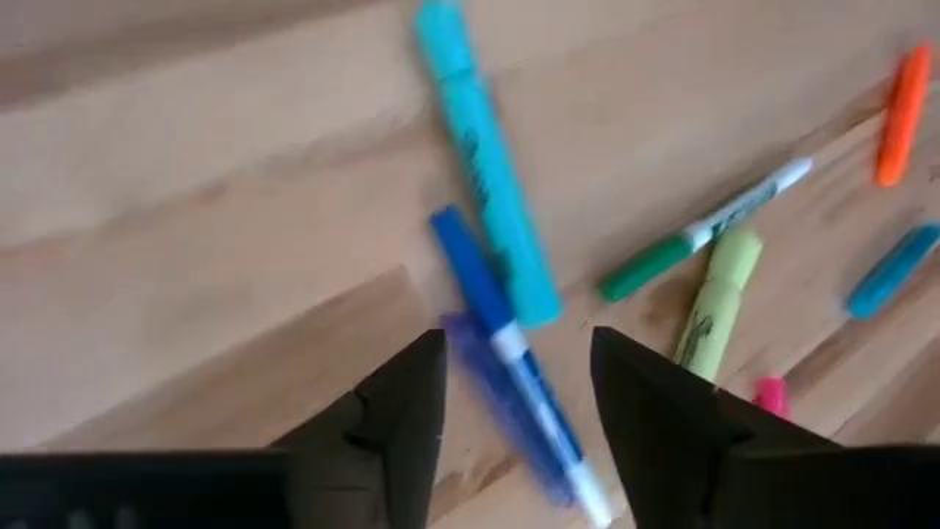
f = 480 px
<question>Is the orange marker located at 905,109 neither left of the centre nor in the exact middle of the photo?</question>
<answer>yes</answer>
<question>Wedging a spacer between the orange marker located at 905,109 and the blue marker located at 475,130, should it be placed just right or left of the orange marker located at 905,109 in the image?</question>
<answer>left</answer>
